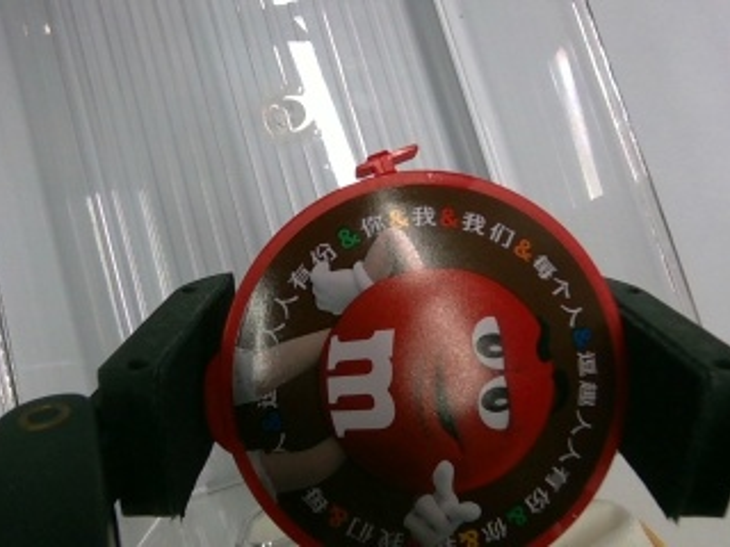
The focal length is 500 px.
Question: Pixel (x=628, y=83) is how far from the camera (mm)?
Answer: 212 mm

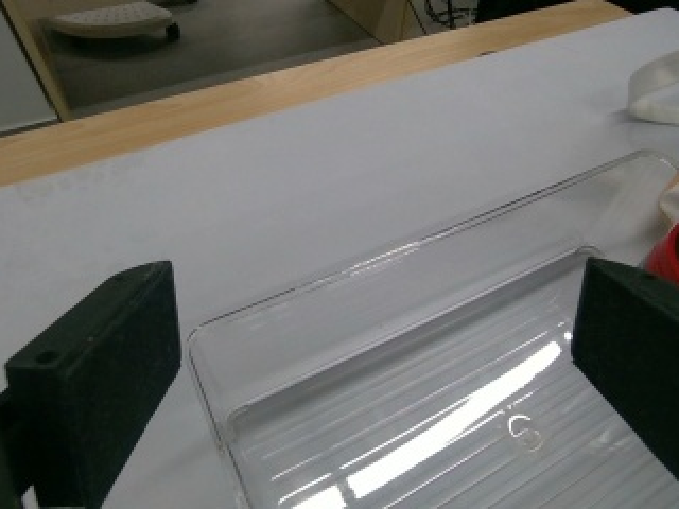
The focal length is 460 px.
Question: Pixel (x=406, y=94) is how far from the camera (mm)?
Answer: 415 mm

